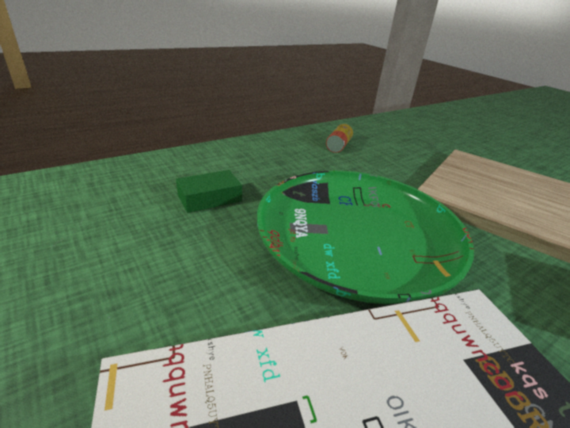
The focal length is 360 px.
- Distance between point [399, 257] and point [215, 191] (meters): 0.18
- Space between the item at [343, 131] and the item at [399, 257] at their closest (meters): 0.10
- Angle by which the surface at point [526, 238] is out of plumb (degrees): 0
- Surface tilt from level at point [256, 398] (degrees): 0
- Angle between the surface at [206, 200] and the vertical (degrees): 0
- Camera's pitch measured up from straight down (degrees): 56
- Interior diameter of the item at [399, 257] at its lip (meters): 0.18
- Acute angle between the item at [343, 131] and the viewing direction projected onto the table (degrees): 20
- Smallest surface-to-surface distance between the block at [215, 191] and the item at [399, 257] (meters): 0.03
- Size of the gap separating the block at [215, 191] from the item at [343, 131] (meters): 0.17
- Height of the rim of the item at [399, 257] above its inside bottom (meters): 0.02
